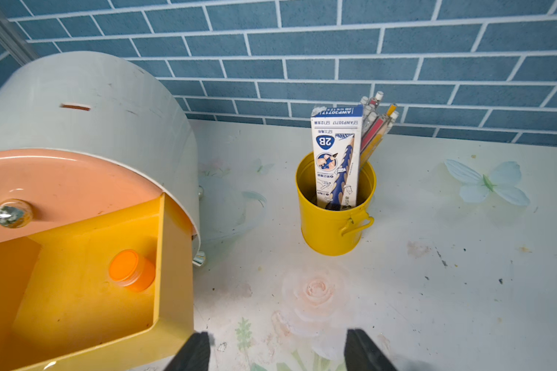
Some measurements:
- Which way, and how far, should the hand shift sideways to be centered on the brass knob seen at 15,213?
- 21.4 cm to the left
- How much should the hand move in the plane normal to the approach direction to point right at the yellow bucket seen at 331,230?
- 7.5 cm to the right and 8.4 cm down
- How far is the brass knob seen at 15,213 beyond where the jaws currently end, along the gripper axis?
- 11.5 cm
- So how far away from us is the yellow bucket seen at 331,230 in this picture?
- 31.2 cm
